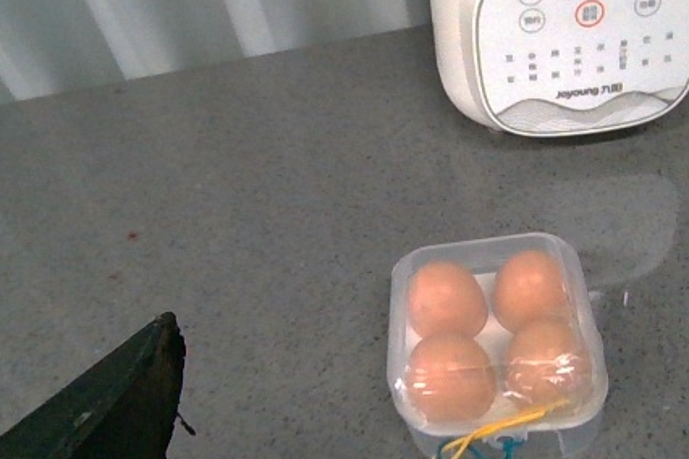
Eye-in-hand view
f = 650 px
The side offset from the fingertips to the egg @ column 447, row 298 works out to 23 mm to the right.
